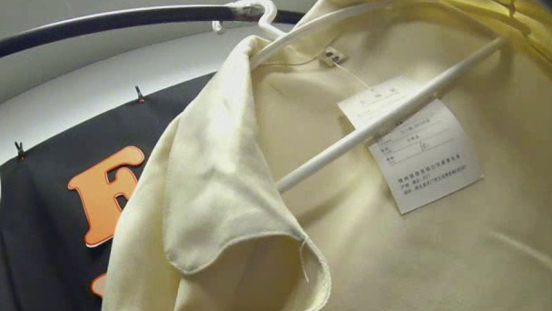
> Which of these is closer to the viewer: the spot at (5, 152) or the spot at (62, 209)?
spot at (62, 209)
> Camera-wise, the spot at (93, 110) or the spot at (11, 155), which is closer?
spot at (11, 155)
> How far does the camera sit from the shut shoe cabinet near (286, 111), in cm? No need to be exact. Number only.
no shut shoe cabinet in view
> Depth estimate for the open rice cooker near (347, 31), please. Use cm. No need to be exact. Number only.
no open rice cooker visible
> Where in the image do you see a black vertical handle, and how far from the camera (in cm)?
not in frame
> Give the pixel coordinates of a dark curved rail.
(28, 42)
